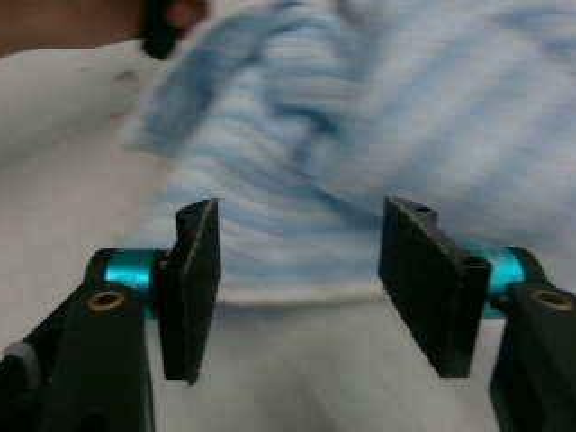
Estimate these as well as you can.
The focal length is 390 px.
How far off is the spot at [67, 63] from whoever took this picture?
roughly 0.329 metres
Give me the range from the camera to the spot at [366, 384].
roughly 0.122 metres
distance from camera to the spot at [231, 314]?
roughly 0.145 metres
